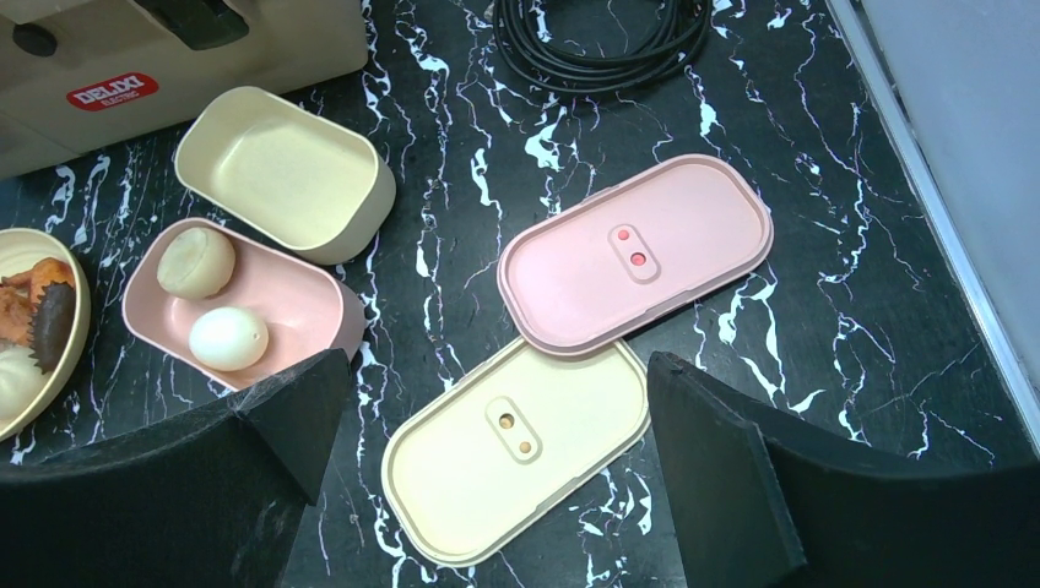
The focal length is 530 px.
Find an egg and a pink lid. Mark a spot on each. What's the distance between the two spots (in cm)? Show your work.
Egg: at (228, 330), depth ≈ 37.5 cm
Pink lid: at (662, 238), depth ≈ 36.8 cm
Difference across the image ≈ 31.2 cm
Depth difference = 37.5 − 36.8 = 0.7 cm
Distance = √(difference across the image² + depth difference²) = √(31.2² + 0.7²) = 31.2 cm
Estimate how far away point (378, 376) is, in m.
0.39
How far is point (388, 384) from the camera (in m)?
0.39
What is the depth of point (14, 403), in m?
0.42
